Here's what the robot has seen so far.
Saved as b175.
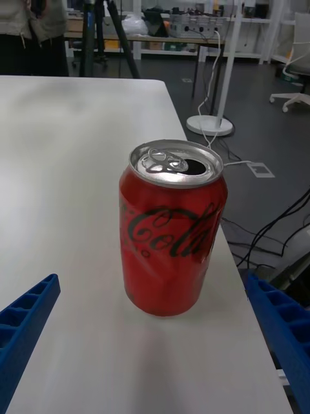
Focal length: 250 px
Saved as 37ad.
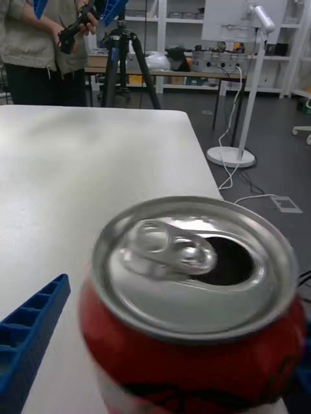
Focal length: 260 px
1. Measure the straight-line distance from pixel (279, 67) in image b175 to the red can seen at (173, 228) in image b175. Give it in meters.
5.65
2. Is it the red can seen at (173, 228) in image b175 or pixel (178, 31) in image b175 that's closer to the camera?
red can seen at (173, 228) in image b175
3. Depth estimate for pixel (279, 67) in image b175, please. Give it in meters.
4.61
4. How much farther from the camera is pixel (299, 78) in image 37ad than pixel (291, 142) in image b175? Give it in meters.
2.49
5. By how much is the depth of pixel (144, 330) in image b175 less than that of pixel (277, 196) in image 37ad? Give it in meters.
1.73
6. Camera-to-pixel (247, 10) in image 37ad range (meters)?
1.89
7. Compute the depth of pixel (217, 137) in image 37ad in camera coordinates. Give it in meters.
3.06
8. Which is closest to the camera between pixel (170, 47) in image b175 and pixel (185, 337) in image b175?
pixel (185, 337) in image b175
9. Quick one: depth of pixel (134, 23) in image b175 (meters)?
2.21
